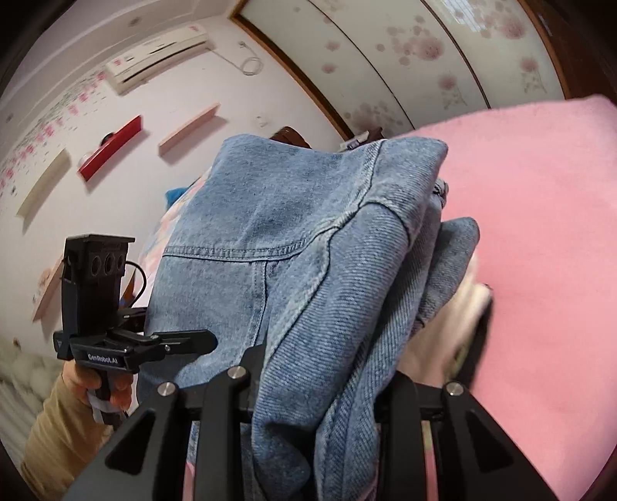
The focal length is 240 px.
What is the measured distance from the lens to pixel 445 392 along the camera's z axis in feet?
0.21

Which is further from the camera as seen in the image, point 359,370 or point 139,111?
point 139,111

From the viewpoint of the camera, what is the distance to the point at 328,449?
6.4 centimetres

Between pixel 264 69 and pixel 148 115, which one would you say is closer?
pixel 148 115

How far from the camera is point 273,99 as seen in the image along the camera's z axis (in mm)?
1624

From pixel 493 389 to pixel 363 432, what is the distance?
322 millimetres

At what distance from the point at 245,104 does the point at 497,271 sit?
6.283 feet

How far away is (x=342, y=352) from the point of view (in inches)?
2.73

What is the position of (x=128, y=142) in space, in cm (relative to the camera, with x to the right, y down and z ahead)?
(-117.1, -79.3, 101.9)

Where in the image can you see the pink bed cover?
(540,239)

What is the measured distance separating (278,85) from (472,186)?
1920mm

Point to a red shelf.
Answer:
[110,148]

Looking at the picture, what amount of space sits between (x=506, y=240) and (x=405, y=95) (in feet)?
5.63

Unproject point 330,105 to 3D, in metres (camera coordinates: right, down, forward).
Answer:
(0.196, -1.547, 1.899)

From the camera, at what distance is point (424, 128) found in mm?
1032

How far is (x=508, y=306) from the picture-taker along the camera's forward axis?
0.948ft

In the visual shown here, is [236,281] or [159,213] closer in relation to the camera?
[236,281]

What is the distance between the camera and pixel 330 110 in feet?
6.29

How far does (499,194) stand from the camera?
1.435 ft
